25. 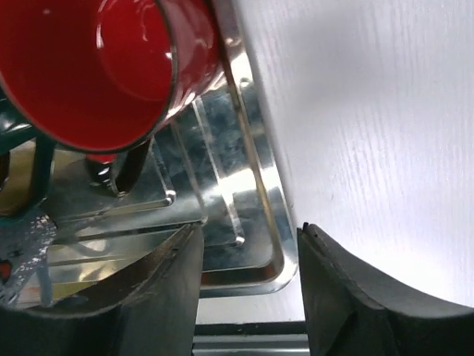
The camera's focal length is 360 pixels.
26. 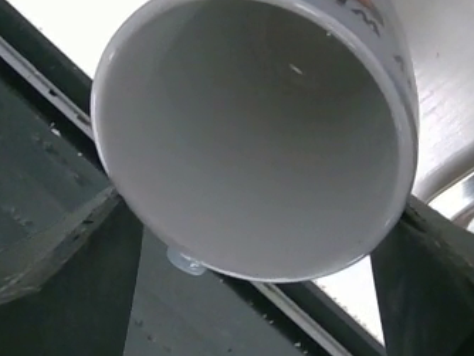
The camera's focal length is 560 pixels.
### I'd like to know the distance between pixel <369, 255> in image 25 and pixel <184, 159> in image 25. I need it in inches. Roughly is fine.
roughly 6 inches

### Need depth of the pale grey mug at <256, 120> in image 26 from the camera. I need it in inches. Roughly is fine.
roughly 6 inches

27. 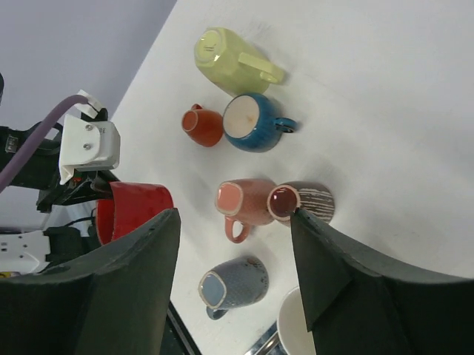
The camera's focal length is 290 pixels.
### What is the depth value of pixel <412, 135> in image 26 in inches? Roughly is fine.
roughly 4 inches

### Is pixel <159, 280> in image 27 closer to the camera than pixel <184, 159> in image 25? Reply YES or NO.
YES

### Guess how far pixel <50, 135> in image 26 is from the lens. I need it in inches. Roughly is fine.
roughly 10 inches

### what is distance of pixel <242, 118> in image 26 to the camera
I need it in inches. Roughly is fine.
roughly 6 inches

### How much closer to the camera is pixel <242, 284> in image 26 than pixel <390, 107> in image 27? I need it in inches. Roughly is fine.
4 inches

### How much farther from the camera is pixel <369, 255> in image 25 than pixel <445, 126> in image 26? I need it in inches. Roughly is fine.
3 inches

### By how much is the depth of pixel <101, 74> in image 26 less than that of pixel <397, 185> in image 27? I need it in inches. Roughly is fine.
9 inches

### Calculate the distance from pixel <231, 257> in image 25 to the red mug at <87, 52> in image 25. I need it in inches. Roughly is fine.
roughly 7 inches

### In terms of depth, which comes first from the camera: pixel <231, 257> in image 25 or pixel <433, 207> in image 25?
pixel <433, 207> in image 25

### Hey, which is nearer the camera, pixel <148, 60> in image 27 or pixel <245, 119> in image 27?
pixel <245, 119> in image 27

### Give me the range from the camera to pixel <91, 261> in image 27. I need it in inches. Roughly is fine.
roughly 3 inches

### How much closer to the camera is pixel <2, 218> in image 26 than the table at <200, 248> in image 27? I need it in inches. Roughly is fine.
8 inches

